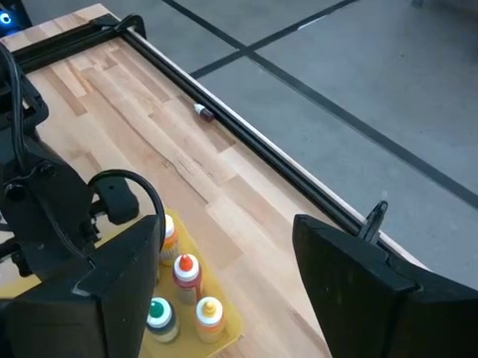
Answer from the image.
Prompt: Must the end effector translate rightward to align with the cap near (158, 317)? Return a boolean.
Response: False

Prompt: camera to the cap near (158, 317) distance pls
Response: About 32.6 centimeters.

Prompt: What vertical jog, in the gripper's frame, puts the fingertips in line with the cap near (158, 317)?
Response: 19.3 centimeters down.

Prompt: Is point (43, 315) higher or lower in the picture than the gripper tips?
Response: Lower.

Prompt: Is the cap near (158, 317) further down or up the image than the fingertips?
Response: Down.

